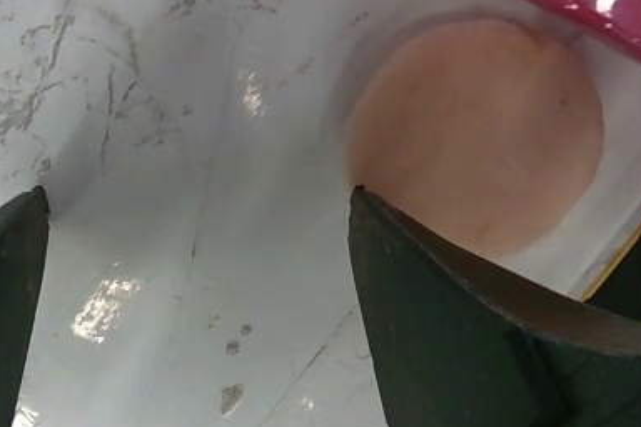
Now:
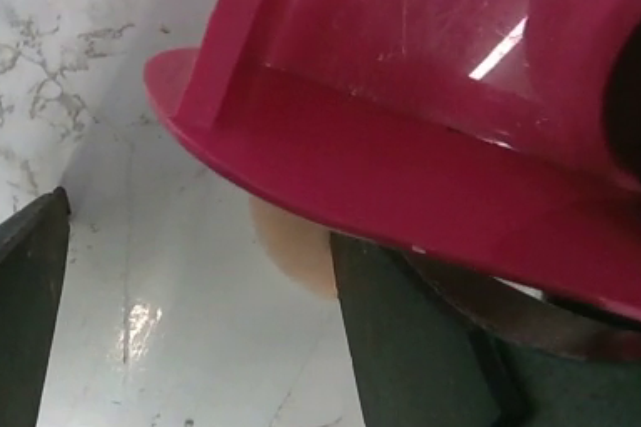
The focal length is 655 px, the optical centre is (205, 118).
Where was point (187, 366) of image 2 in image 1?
[255, 269]
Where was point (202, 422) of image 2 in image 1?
[260, 330]
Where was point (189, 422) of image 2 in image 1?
[246, 328]
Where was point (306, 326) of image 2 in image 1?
hidden
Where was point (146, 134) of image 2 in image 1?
[256, 19]
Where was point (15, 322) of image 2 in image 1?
on the gripper
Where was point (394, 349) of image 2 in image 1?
on the gripper
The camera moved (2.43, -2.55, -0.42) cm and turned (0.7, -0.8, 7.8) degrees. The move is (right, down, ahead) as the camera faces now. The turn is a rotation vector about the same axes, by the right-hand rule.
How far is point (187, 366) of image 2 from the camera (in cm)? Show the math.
In image 1: (255, 269)
Lens distortion: small
With the camera's turn undone = (255, 269) rotated by (-0.7, 0.8, -7.8) degrees = (285, 269)
Shift in x = 285 - 187 = 98 px
Pixels from centre = 285 - 205 = 80 px
Depth = (focal length * move right - pixels from centre * move ahead) / shift = (655 * 2.43 - 80 * (-0.42)) / 98 = (1591.65 - (-33.6)) / 98 = 1625.25 / 98 = 16.6 cm
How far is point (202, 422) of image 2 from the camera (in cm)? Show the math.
In image 1: (260, 330)
Lens distortion: small
With the camera's turn undone = (260, 330) rotated by (-0.7, 0.8, -7.8) degrees = (298, 329)
Shift in x = 298 - 202 = 96 px
Pixels from centre = 298 - 205 = 93 px
Depth = (focal length * move right - pixels from centre * move ahead) / shift = (655 * 2.43 - 93 * (-0.42)) / 96 = (1591.65 - (-39.06)) / 96 = 1630.71 / 96 = 17.0 cm
